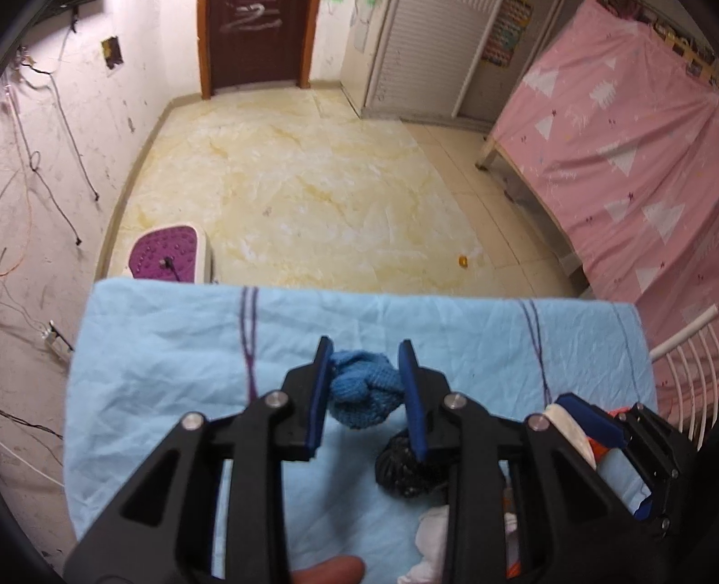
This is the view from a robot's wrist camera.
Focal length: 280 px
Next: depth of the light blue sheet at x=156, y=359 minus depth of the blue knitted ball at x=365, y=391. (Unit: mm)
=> The gap is 28 mm.
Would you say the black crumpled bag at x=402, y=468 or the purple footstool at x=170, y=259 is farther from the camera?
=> My answer is the purple footstool.
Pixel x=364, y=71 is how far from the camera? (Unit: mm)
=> Its depth is about 1415 mm.
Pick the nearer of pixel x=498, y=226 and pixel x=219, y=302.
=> Going with pixel x=219, y=302.
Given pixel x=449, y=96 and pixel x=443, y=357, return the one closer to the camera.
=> Pixel x=443, y=357 is nearer the lens.
